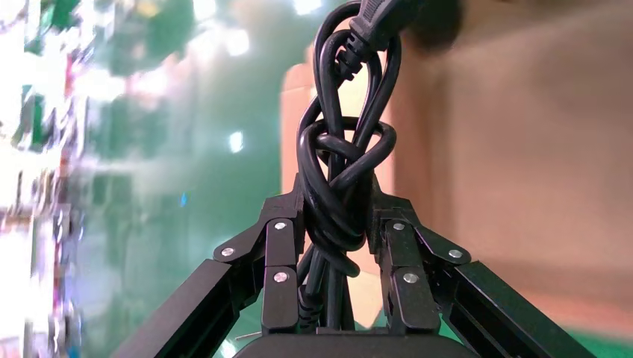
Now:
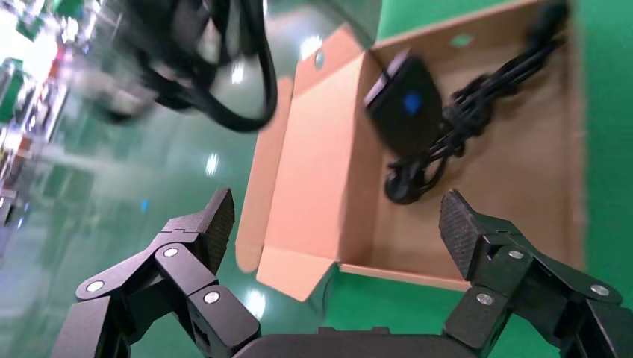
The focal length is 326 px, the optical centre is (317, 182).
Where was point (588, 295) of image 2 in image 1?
on the gripper
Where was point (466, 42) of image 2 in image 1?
out of view
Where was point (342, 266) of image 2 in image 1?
hidden
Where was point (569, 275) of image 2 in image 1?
on the gripper
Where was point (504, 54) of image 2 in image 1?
out of view
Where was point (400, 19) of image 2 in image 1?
out of view
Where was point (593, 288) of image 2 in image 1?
on the gripper
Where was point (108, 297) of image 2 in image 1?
on the gripper
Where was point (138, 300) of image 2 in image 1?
on the gripper
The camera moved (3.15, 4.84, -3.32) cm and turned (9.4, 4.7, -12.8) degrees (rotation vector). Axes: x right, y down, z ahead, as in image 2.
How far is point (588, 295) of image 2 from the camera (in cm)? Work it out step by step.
In image 1: it moves with the camera, so can't triangulate
Depth ≈ 8.8 cm
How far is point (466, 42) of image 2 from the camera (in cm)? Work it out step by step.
In image 1: out of view, so can't triangulate
Depth ≈ 29.9 cm
